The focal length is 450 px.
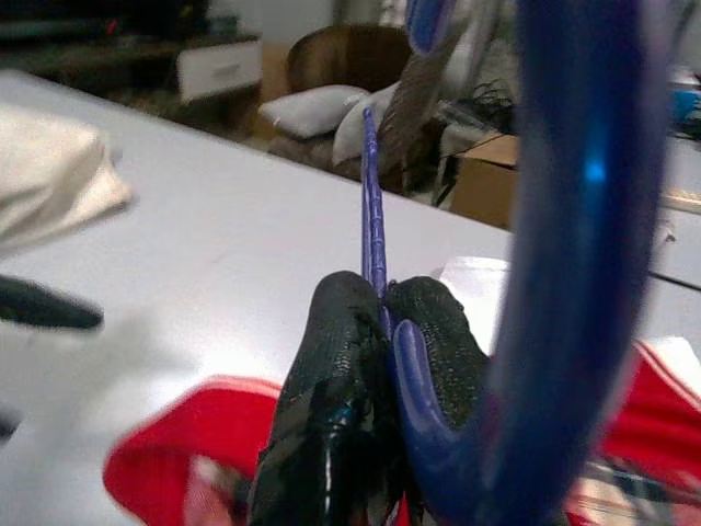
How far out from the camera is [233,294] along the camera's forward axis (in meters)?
0.408

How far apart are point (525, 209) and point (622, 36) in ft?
0.073

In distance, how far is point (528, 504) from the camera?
58 mm

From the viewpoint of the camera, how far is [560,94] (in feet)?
0.177

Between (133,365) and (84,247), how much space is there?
18.3 cm

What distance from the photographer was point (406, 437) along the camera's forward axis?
62 millimetres

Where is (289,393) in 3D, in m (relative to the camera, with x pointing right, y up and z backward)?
(-0.008, -0.018, -0.061)

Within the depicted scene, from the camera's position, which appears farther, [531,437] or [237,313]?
[237,313]

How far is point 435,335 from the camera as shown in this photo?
68mm

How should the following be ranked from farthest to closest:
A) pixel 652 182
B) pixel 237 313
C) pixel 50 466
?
pixel 237 313 > pixel 50 466 > pixel 652 182

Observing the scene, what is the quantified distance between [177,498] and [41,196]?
42.8 centimetres

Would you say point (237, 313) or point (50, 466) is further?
point (237, 313)

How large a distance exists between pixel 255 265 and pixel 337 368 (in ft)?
1.299

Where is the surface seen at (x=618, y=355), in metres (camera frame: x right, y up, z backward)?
(0.034, -0.012, -0.056)

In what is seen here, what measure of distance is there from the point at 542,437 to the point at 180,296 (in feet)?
1.269

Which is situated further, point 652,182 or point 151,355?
point 151,355

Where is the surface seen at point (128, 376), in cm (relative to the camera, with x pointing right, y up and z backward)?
(-16.1, -8.5, -32.5)

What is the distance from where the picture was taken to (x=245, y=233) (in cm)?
49.2

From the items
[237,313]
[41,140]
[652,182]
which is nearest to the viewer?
[652,182]

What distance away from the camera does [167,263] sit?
439mm

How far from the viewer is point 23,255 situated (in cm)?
43.0

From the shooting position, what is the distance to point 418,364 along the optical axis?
0.208 feet

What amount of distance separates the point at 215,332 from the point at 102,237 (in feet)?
0.651
